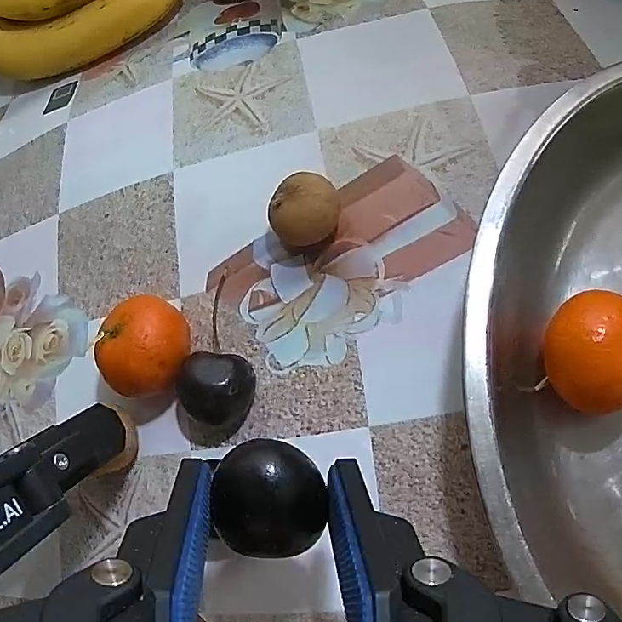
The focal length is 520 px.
Q1. Placing cropped thumbnails of the dark round fruit located at (267,494) and the orange located at (598,337) side by side in their original left-to-right order, which would be at the left end, the dark round fruit located at (267,494) or the orange located at (598,337)? Return JSON.
A1. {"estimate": "the dark round fruit"}

Q2. Filling the blank in 'the small brown fruit located at (305,207) is to the ___ of the orange located at (598,337)', which word makes it false, left or right? Return JSON.
A2. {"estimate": "right"}

Q3. If the small brown fruit located at (305,207) were perfectly sharp in this shot, would any blur on the dark round fruit located at (267,494) come from it being in front of the focus or behind the focus? Return JSON.
A3. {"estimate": "in front of the focus"}

